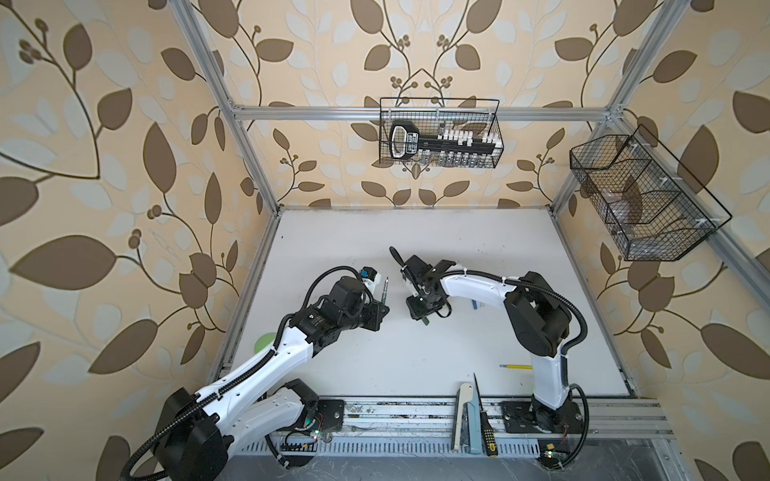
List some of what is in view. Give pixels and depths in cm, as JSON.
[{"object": "black screwdriver", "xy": [489, 432], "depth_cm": 70.8}, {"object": "black socket set rail", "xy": [444, 147], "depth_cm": 85.8}, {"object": "beige blue utility tool", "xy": [467, 429], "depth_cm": 70.9}]
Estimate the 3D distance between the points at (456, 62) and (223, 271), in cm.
94.0
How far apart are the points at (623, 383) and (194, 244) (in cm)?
123.0
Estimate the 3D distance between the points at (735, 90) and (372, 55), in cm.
81.6
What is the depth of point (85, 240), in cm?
52.6
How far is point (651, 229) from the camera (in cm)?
75.1
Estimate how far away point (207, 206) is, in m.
0.83
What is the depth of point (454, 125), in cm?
97.1
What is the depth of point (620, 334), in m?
0.91
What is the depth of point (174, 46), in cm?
74.0
